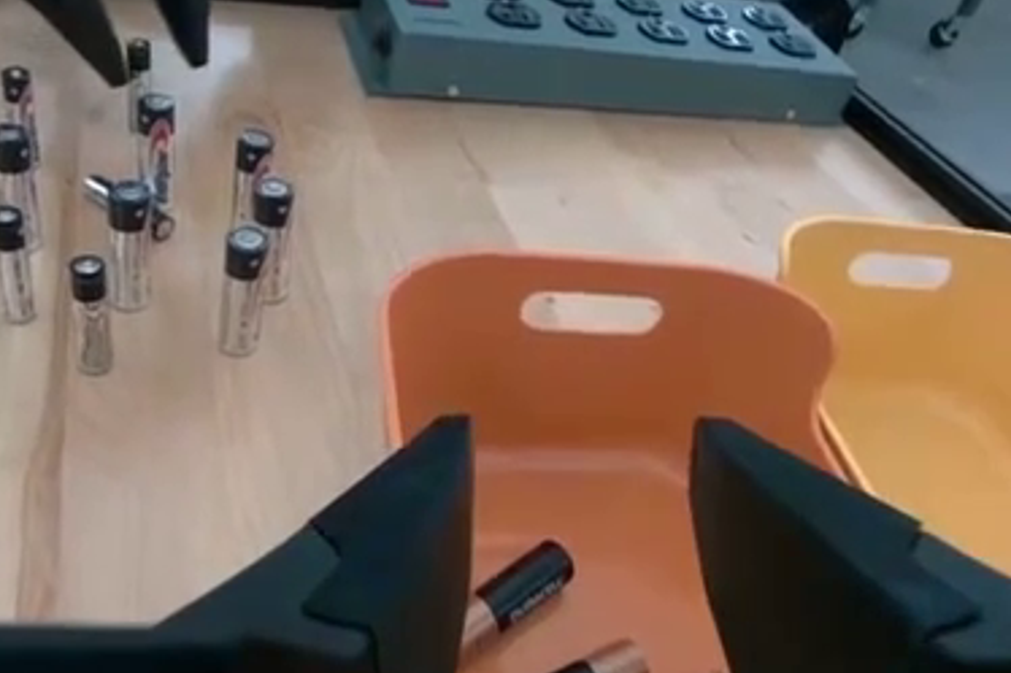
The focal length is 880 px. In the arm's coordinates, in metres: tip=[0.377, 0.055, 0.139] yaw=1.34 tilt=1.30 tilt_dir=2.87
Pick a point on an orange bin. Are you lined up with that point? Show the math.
Orange bin: at (579, 350)
Spot straight below the gripper: below the picture
Gap right in the picture ~ 0.029 m
Gap up in the picture ~ 0.138 m
Picture right, in the arm's axes = (cos(yaw), sin(yaw)) = (cos(1.34), sin(1.34)) = (0.229, 0.973)
Picture up, in the arm's axes = (-sin(yaw), cos(yaw)) = (-0.973, 0.229)
Move = gap right * picture right + gap up * picture up = 0.029 * (0.229, 0.973) + 0.138 * (-0.973, 0.229) = (-0.128, 0.060) m
Goal = tip + move = (0.377, 0.055) + (-0.128, 0.060) = (0.249, 0.115) m
Length of the move = sqrt((-0.128)**2 + 0.060**2) = 0.141 m
Lined up (within 0.02 m)? 0.141 >= 0.02, so no
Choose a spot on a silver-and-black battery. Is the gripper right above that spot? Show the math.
Silver-and-black battery: at (6, 236)
Spot straight below the gripper: below the picture
Gap right in the picture ~ -0.159 m
Gap up in the picture ~ 0.160 m
Picture right, in the arm's axes = (cos(yaw), sin(yaw)) = (cos(1.34), sin(1.34)) = (0.229, 0.973)
Picture up, in the arm's axes = (-sin(yaw), cos(yaw)) = (-0.973, 0.229)
Move = gap right * picture right + gap up * picture up = -0.159 * (0.229, 0.973) + 0.160 * (-0.973, 0.229) = (-0.192, -0.118) m
Goal = tip + move = (0.377, 0.055) + (-0.192, -0.118) = (0.185, -0.063) m
Length of the move = sqrt((-0.192)**2 + (-0.118)**2) = 0.225 m
Lined up (within 0.02 m)? 0.225 >= 0.02, so no
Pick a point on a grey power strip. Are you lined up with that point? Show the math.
Grey power strip: at (471, 31)
Spot straight below the gripper: below the picture
Gap right in the picture ~ -0.016 m
Gap up in the picture ~ 0.403 m
Picture right, in the arm's axes = (cos(yaw), sin(yaw)) = (cos(1.34), sin(1.34)) = (0.229, 0.973)
Picture up, in the arm's axes = (-sin(yaw), cos(yaw)) = (-0.973, 0.229)
Move = gap right * picture right + gap up * picture up = -0.016 * (0.229, 0.973) + 0.403 * (-0.973, 0.229) = (-0.396, 0.077) m
Goal = tip + move = (0.377, 0.055) + (-0.396, 0.077) = (-0.019, 0.132) m
Length of the move = sqrt((-0.396)**2 + 0.077**2) = 0.403 m
Lined up (within 0.02 m)? 0.403 >= 0.02, so no
